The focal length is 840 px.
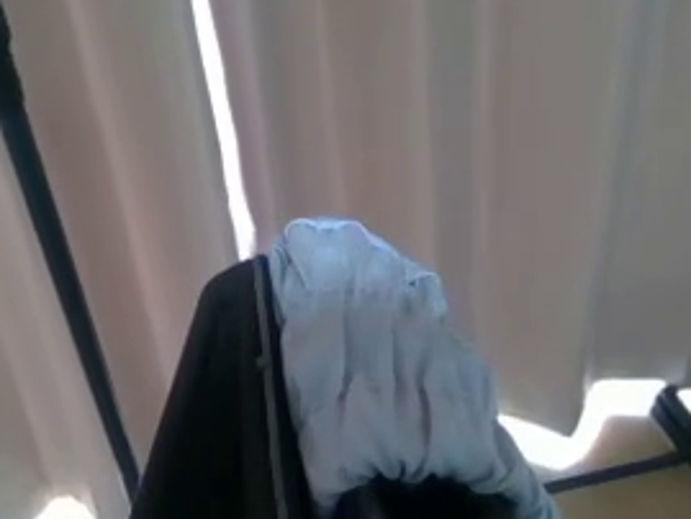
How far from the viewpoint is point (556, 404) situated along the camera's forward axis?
1.21 meters

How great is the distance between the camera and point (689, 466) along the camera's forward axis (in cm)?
120.1

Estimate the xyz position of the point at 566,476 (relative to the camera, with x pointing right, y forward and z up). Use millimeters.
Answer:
(298, 1197, -299)

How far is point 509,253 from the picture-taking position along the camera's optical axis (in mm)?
1056

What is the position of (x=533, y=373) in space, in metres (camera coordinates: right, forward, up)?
(0.246, 1.176, -0.154)

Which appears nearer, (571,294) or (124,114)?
(124,114)

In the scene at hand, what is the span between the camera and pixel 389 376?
92mm

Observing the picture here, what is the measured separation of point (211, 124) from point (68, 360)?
1.067 ft

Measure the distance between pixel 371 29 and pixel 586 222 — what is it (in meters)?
0.36

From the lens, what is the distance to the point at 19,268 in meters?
0.83

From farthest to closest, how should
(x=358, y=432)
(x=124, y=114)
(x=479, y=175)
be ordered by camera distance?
(x=479, y=175), (x=124, y=114), (x=358, y=432)

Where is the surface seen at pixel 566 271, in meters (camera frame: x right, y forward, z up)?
(0.258, 1.063, -0.015)

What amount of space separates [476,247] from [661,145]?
233mm

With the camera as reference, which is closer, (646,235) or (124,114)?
(124,114)

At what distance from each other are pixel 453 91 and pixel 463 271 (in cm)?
24.1

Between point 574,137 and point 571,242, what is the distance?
14.1cm

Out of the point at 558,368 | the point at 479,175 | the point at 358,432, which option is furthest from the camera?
the point at 558,368

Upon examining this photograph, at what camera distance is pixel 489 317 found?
3.667 ft

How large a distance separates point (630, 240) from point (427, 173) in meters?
0.34

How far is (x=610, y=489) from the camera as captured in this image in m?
1.18

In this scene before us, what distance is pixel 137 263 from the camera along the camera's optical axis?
95.3 cm

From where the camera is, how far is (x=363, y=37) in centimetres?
83.8
